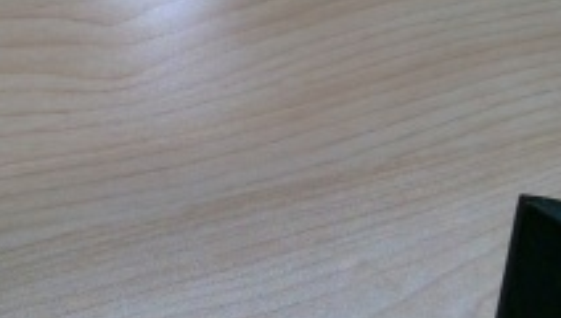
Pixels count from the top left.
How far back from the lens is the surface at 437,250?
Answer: 13.9cm
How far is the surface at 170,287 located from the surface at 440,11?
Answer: 13.0cm
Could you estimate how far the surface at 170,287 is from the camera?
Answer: 12.2cm
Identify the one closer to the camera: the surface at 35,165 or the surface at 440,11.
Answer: the surface at 35,165
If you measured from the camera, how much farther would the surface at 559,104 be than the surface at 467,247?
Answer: 3.6cm
